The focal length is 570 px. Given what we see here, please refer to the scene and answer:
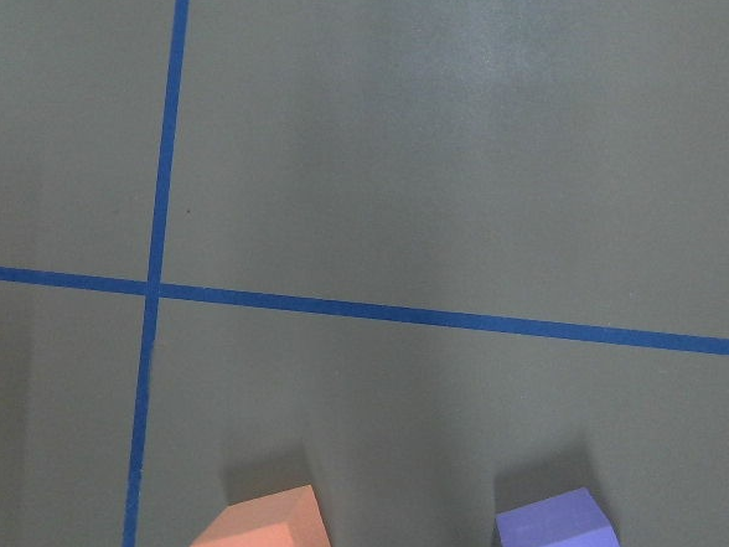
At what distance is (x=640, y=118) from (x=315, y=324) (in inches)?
9.79

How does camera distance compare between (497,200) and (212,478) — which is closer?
(497,200)

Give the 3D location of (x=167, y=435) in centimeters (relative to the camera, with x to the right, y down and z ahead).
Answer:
(-13.8, 11.4, 40.3)

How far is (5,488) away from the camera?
41.9 centimetres

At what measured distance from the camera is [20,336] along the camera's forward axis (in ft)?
1.369

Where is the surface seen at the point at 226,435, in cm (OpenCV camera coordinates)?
(-9.6, 11.3, 39.7)

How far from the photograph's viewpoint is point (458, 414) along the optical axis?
14.80 inches

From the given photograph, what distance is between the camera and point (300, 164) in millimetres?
390

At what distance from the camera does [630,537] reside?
361 mm

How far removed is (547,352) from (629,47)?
0.661ft

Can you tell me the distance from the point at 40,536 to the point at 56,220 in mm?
230

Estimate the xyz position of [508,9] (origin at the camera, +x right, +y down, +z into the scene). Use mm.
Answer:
(94, -172, 372)

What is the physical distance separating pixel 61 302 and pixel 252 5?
24.9 cm

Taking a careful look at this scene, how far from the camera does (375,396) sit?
0.383 m

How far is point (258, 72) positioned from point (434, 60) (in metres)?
0.120

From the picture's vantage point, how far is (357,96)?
0.385 metres

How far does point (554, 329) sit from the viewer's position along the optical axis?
0.368m

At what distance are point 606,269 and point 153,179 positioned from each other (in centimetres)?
31.3

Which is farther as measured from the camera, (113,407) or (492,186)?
(113,407)

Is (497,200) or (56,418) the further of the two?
(56,418)

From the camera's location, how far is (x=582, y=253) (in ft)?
1.199
